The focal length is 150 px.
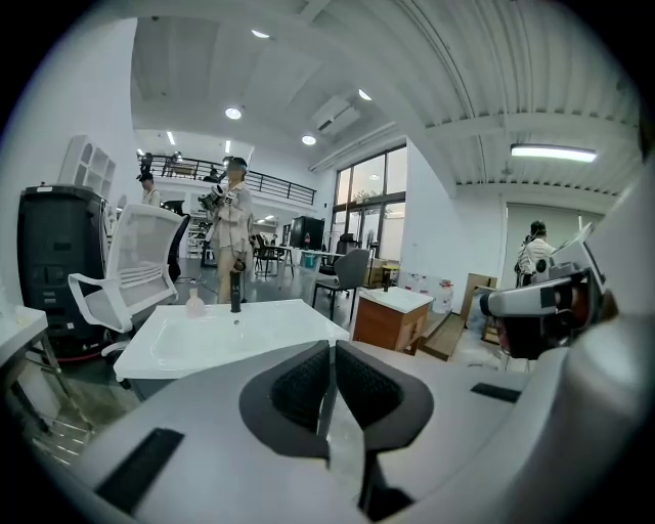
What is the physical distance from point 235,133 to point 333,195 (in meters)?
4.555

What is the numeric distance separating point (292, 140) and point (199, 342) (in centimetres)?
742.9

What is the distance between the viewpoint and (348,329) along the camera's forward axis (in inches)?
61.70

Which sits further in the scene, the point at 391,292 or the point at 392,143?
the point at 392,143

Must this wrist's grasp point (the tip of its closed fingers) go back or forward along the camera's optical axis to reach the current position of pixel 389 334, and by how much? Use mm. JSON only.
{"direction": "forward", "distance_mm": 882}

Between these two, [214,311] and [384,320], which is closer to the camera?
[214,311]

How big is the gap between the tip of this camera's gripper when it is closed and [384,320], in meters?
1.059

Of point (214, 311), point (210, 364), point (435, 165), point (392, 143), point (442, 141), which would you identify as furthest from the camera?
point (392, 143)

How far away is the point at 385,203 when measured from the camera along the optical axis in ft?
15.014

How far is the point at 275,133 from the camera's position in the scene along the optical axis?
4.860m

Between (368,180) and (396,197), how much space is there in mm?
1426

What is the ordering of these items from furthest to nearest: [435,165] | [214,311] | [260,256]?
1. [260,256]
2. [435,165]
3. [214,311]

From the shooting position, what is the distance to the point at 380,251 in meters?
4.754

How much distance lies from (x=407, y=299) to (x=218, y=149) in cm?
742.6

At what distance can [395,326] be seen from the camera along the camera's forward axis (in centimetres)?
95.8

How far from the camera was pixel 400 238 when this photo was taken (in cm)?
422.0

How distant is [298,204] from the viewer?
6177 millimetres

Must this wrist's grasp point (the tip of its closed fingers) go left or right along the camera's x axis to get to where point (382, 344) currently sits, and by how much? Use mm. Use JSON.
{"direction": "right", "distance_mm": 375}

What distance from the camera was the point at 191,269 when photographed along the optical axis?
9.609 feet

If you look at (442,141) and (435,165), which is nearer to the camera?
(442,141)

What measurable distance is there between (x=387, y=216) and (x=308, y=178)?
401.8cm

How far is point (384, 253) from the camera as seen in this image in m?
4.629

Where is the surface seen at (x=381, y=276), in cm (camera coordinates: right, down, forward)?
(142.6, 36.7, 418.1)

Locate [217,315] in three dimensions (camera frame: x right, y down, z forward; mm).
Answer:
(-461, 213, 534)

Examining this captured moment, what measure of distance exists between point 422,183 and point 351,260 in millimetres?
3548

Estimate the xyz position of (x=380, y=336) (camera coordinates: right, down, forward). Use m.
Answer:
(0.370, 0.536, 1.051)

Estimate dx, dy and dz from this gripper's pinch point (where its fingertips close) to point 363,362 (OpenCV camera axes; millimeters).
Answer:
(10, 1, -35)
